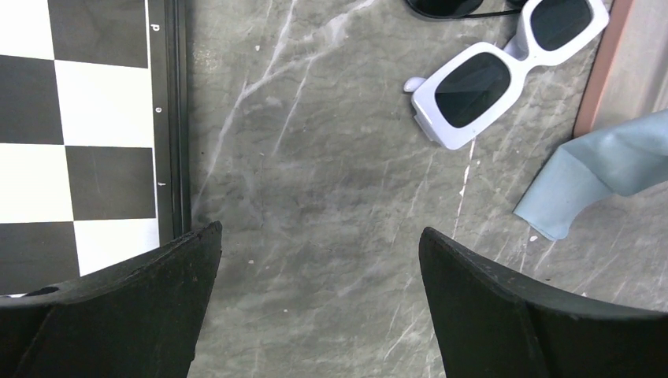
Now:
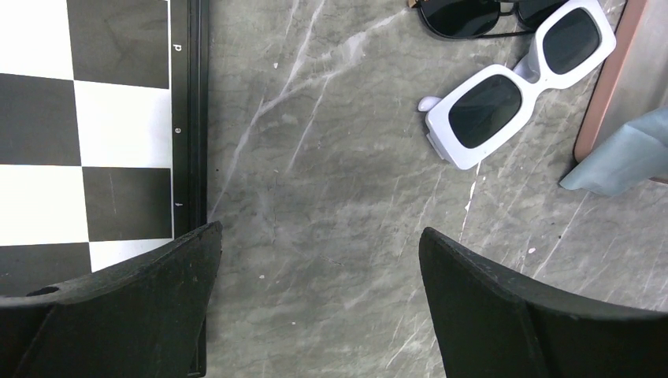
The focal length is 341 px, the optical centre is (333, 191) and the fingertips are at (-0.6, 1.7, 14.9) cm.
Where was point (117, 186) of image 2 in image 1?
[100, 165]
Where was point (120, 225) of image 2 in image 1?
[104, 205]
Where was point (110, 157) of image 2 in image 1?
[93, 136]
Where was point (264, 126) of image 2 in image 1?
[248, 109]
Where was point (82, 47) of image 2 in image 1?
[61, 27]
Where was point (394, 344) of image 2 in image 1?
[391, 335]
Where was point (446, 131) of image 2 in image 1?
[433, 111]
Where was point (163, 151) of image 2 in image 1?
[144, 131]
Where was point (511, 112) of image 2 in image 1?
[500, 90]
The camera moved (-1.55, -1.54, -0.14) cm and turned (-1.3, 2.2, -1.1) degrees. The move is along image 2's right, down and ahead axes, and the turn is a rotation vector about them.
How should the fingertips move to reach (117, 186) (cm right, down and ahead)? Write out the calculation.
In image 1: (100, 165)
Lens distortion: small
Corrected for the turn = (100, 165) rotated by (1.3, -2.2, 1.1) degrees = (80, 152)
Disparity in x = 80 - 117 = -37 px
Pixels from centre = 80 - 333 = -253 px
Depth = (focal length × move right - pixels from centre × move ahead) / disparity = (341 × (-1.55) - (-253) × (-0.14)) / (-37) = (-528.55 - 35.42) / (-37) = -563.97 / (-37) = 15.2 cm
Right of the camera = (x - centre x) × depth / focal length = (117 - 333) × 15.2 / 341 = -9.6 cm
Down from the camera = (y - centre y) × depth / focal length = (186 - 191) × 15.2 / 341 = -0.2 cm
From the fingertips = (right, down, depth) - fingertips = (-9.6, -0.2, 15.2) - (-0.6, 1.7, 14.9) = (-9.0, -1.9, 0.3) cm
Would closing now pinch that exact spot? no
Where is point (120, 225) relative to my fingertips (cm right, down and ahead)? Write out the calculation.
In image 1: (104, 205)
Lens distortion: small
Corrected for the turn = (104, 205) rotated by (1.3, -2.2, 1.1) degrees = (84, 193)
Disparity in x = 84 - 120 = -36 px
Pixels from centre = 84 - 333 = -249 px
Depth = (focal length × move right - pixels from centre × move ahead) / disparity = (341 × (-1.55) - (-249) × (-0.14)) / (-36) = (-528.55 - 34.86) / (-36) = -563.41 / (-36) = 15.7 cm
Right of the camera = (x - centre x) × depth / focal length = (120 - 333) × 15.7 / 341 = -9.8 cm
Down from the camera = (y - centre y) × depth / focal length = (225 - 191) × 15.7 / 341 = 1.6 cm
From the fingertips = (right, down, depth) - fingertips = (-9.8, 1.6, 15.7) - (-0.6, 1.7, 14.9) = (-9.2, -0.1, 0.8) cm
Would closing now pinch that exact spot? no
